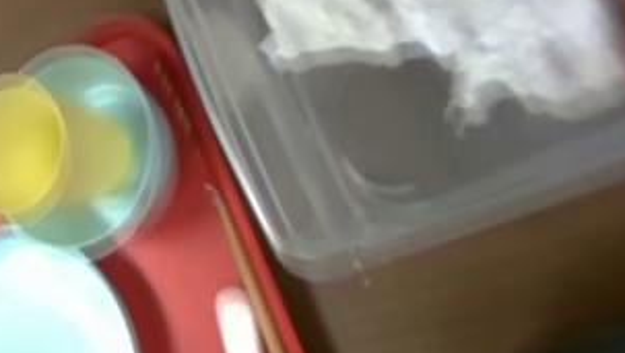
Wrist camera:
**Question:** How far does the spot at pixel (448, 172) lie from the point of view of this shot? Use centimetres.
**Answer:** 35.7

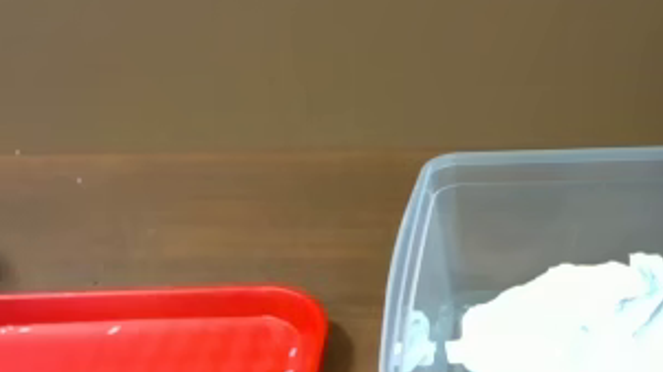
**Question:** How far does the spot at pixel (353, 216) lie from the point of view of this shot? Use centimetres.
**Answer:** 54.6

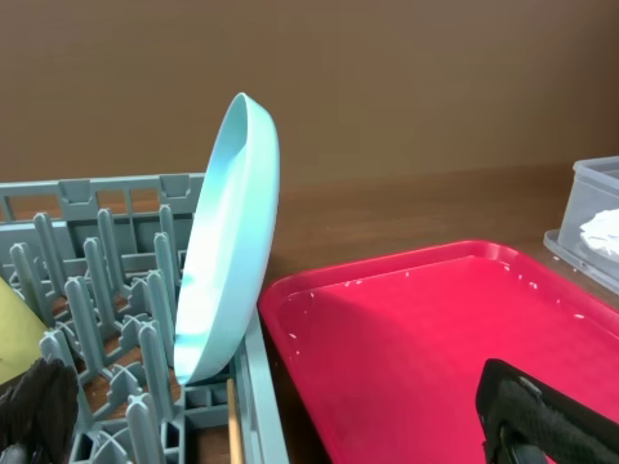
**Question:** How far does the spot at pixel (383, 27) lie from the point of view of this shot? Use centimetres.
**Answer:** 58.0

